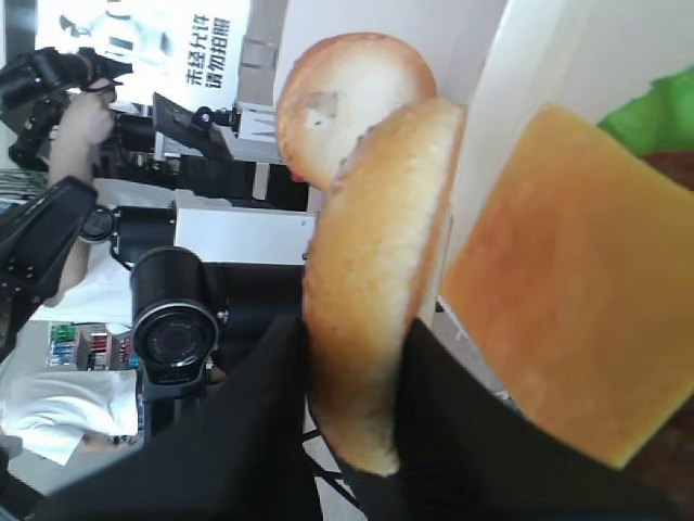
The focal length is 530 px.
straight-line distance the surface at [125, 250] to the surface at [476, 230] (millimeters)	850
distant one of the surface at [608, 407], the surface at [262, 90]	surface at [262, 90]
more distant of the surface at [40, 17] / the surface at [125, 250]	surface at [40, 17]
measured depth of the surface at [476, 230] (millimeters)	198
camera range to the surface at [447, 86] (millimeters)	278
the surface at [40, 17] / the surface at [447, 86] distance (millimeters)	2861
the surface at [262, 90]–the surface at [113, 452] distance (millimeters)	2147
